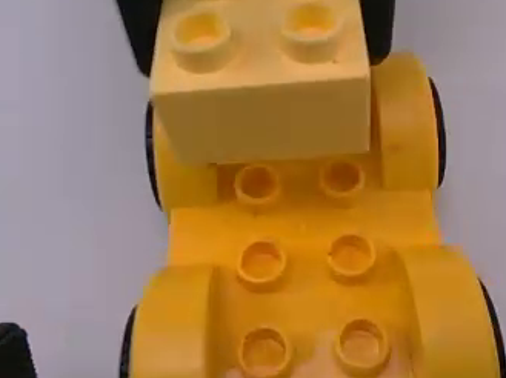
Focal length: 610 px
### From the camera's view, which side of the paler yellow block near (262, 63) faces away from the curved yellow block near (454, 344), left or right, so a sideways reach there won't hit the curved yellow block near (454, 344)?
left

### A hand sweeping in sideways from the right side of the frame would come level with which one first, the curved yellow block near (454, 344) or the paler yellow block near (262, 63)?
the curved yellow block

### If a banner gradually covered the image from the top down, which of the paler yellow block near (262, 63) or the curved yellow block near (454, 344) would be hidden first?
the paler yellow block

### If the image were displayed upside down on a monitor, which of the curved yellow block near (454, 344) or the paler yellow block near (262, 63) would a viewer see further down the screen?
the paler yellow block

